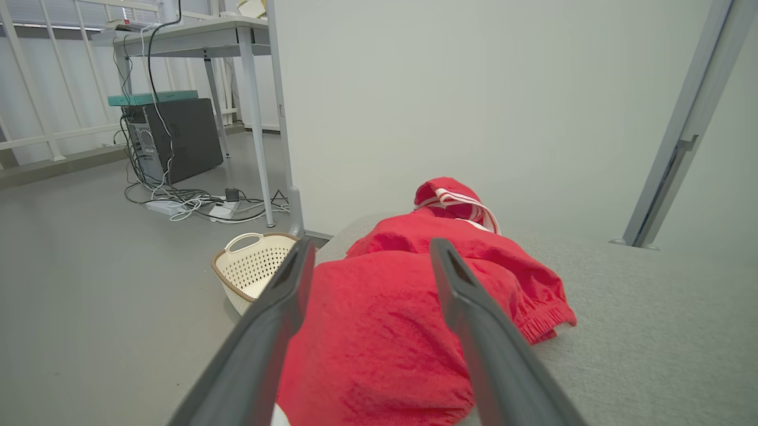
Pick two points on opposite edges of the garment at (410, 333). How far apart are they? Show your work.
Real size ≈ 12.6 cm
Endpoints: (346, 255), (472, 407)
Size in pixels = sqrt((472 - 346)^2 + (407 - 255)^2) = 197 px
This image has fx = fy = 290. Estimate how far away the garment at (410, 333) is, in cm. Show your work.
Distance from the camera = focal length * real size / size in pixels = 290 * 12.6 / 197 = 18.5 cm
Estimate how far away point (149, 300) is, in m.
0.90
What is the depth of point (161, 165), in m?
1.58
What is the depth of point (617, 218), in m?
0.69
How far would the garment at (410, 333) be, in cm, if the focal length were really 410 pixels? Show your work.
Distance from the camera = focal length * real size / size in pixels = 410 * 12.6 / 197 = 26.2 cm
